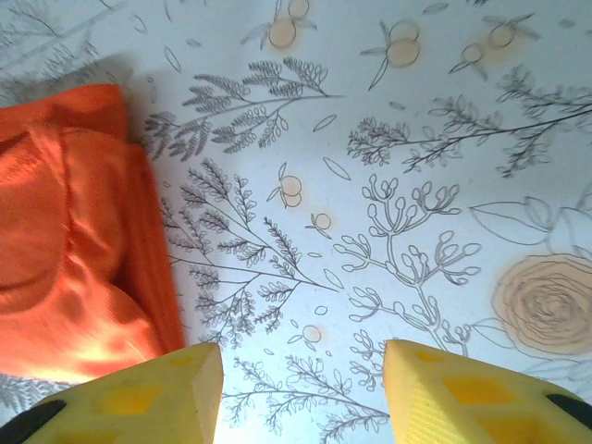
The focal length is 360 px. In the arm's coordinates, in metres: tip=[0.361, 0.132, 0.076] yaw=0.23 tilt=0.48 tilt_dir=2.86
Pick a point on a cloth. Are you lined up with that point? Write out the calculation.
Cloth: at (89, 310)
Going straight down, the gripper lands at: (364, 276)
Error right in the picture ≈ -0.124 m
Error up in the picture ≈ -0.022 m
Picture right, in the arm's axes = (cos(yaw), sin(yaw)) = (cos(0.23), sin(0.23)) = (0.974, 0.228)
Picture up, in the arm's axes = (-sin(yaw), cos(yaw)) = (-0.228, 0.974)
Move = error right × picture right + error up × picture up = -0.124 × (0.974, 0.228) + (-0.022) × (-0.228, 0.974) = (-0.116, -0.050) m
Target = tip + move = (0.361, 0.132) + (-0.116, -0.050) = (0.245, 0.082) m
Length of the move = √((-0.116)² + (-0.050)²) = 0.126 m
Lined up (within 0.02 m)? 0.126 ≥ 0.02, so no
